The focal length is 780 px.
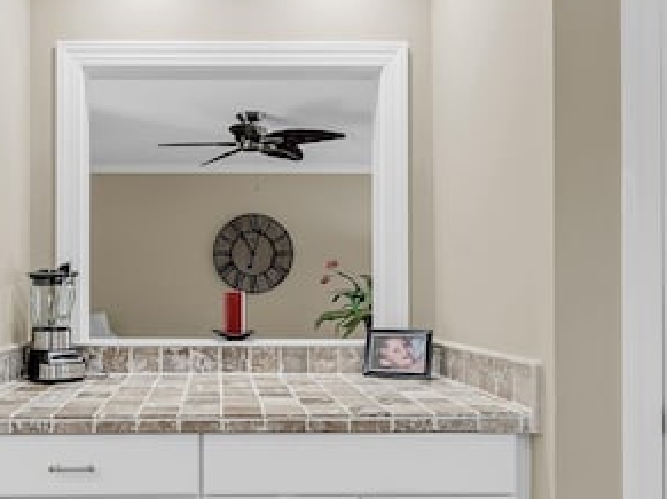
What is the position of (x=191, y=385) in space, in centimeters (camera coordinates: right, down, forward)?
(-42, 40, 223)

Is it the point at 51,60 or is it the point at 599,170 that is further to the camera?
the point at 51,60

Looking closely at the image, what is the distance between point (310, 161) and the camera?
2.92 m

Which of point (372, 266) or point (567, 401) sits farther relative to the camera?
point (372, 266)

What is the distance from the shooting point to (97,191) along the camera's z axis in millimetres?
2709

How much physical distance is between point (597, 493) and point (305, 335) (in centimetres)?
115

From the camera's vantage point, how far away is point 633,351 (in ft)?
5.99

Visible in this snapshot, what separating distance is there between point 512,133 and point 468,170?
31 cm

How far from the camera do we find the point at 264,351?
8.42 ft

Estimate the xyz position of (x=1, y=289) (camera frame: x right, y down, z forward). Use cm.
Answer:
(-95, 11, 212)

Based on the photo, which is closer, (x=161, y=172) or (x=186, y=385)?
(x=186, y=385)

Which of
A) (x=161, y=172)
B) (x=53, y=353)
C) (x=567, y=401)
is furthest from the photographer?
(x=161, y=172)

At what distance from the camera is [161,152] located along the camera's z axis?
3011 mm

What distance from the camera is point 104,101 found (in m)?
2.65

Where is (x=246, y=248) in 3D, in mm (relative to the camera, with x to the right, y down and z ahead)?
(-419, -3, 3668)

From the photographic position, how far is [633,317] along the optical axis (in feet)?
6.01

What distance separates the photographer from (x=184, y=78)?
8.50 feet

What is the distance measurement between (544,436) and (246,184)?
7.36 ft

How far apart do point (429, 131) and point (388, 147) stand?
0.48ft

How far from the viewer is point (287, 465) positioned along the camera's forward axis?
1809mm

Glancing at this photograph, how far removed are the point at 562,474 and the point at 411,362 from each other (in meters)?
0.71

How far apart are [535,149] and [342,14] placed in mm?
974

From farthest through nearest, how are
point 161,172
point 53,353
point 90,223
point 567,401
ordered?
point 161,172 > point 90,223 > point 53,353 > point 567,401
